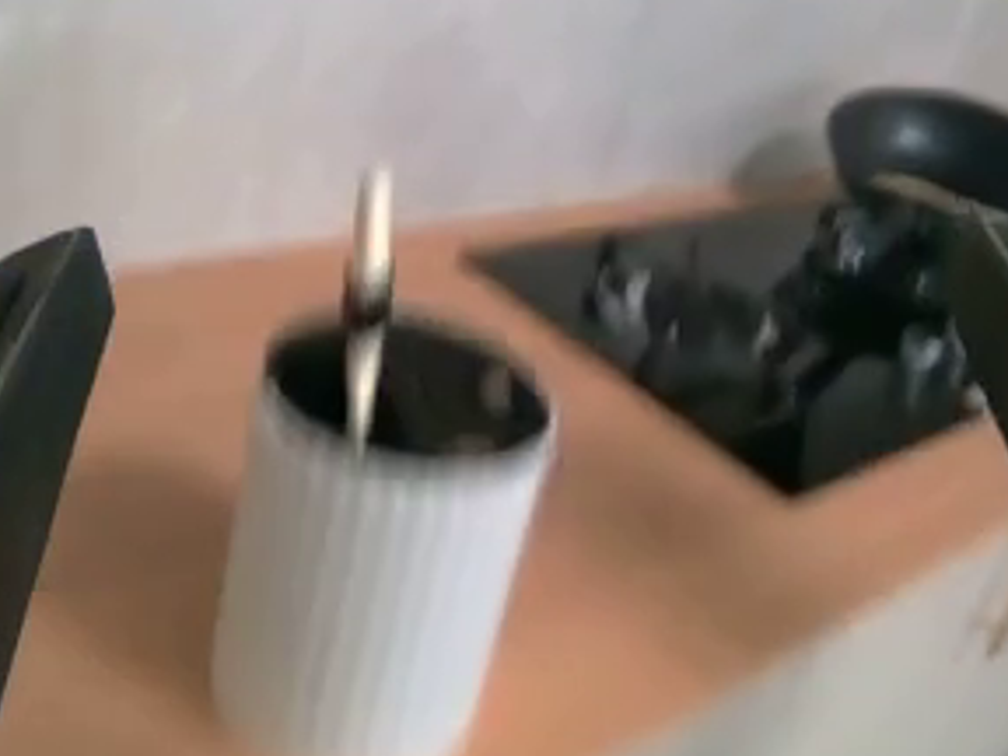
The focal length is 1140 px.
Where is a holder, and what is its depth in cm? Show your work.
Position in the image: (376, 586)
Endpoints: (238, 512), (507, 590)
Size in pixels = sqrt((507 - 238)^2 + (590 - 512)^2) = 280 px
Physical size ≈ 13.0 cm
Distance = focal length * physical size / size in pixels = 1140 * 13.0 / 280 = 52.9 cm
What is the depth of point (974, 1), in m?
1.52
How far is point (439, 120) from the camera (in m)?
1.11
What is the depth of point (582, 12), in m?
1.14
